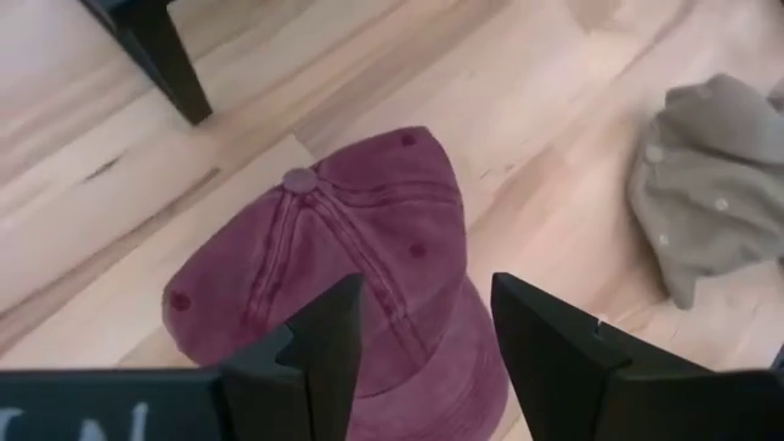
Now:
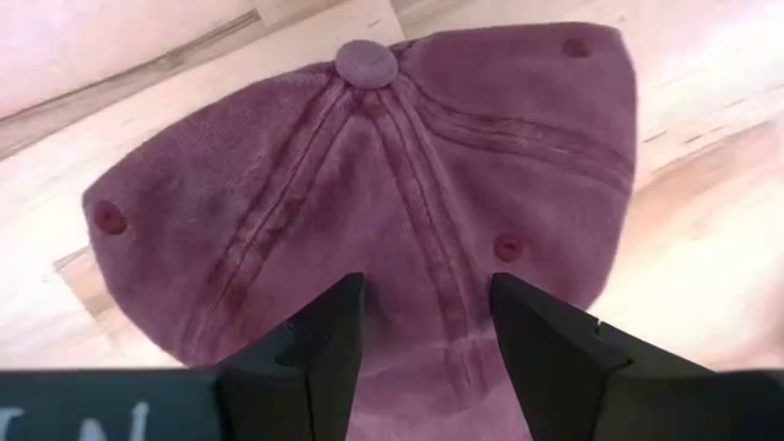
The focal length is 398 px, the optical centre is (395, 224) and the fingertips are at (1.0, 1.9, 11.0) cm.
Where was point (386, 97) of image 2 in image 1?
[316, 194]
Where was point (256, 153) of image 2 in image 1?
[255, 245]
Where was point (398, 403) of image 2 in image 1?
[373, 375]
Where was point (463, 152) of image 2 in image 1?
[373, 210]
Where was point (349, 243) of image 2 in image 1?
[317, 278]
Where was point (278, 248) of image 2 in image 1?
[278, 294]
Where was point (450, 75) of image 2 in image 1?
[349, 173]
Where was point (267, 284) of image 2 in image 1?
[276, 318]
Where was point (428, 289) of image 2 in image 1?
[367, 289]
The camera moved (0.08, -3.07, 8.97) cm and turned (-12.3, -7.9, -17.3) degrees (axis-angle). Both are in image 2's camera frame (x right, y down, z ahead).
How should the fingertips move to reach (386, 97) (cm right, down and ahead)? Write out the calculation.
Same point in image 1: (316, 194)
Lens distortion: small
Corrected for the turn = (316, 194) rotated by (12.3, 7.9, 17.3) degrees = (395, 93)
Parallax in x = 395 - 386 = 9 px, too small to triangulate
Depth by eye ~ 10.9 cm
Right of the camera = (x - centre x) * depth / focal length = (386 - 395) * 10.9 / 398 = -0.2 cm
Down from the camera = (y - centre y) * depth / focal length = (97 - 224) * 10.9 / 398 = -3.5 cm
From the fingertips = (right, down, depth) - fingertips = (-0.2, -3.5, 10.9) - (1.0, 1.9, 11.0) = (-1.2, -5.4, -0.1) cm
Between the fingers? no
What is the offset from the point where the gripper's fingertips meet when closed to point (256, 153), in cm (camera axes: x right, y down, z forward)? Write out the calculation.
Same point in image 1: (255, 245)
Lens distortion: small
Corrected for the turn = (255, 245) rotated by (12.3, 7.9, 17.3) degrees = (324, 127)
Parallax in x = 324 - 256 = 68 px
Pixels from centre = 324 - 395 = -71 px
Depth = (focal length * move right - pixels from centre * move ahead) / parallax = (398 * 0.08 - (-71) * 8.97) / 68 = (31.84 - (-636.87)) / 68 = 668.71 / 68 = 9.8 cm
Right of the camera = (x - centre x) * depth / focal length = (256 - 395) * 9.8 / 398 = -3.4 cm
Down from the camera = (y - centre y) * depth / focal length = (153 - 224) * 9.8 / 398 = -1.7 cm
From the fingertips = (right, down, depth) - fingertips = (-3.4, -1.7, 9.8) - (1.0, 1.9, 11.0) = (-4.4, -3.6, -1.2) cm
Between the fingers? no
